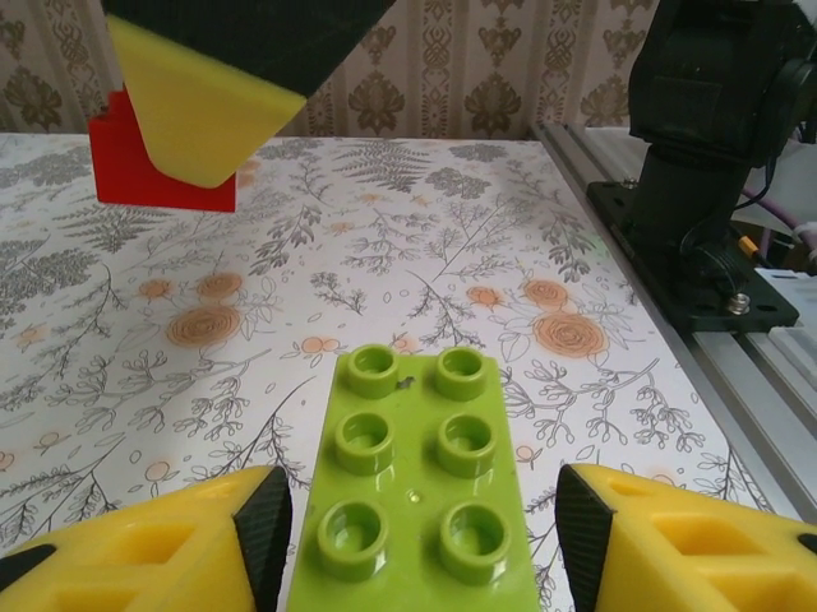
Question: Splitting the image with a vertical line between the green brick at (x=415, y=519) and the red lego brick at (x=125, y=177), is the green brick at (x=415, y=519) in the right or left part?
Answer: right

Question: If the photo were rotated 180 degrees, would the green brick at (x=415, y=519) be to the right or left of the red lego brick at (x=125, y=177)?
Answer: left

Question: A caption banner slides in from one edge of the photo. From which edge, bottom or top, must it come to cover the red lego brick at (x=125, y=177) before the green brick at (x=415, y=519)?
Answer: top

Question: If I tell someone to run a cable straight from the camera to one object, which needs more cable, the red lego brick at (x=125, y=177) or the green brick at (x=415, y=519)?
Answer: the red lego brick

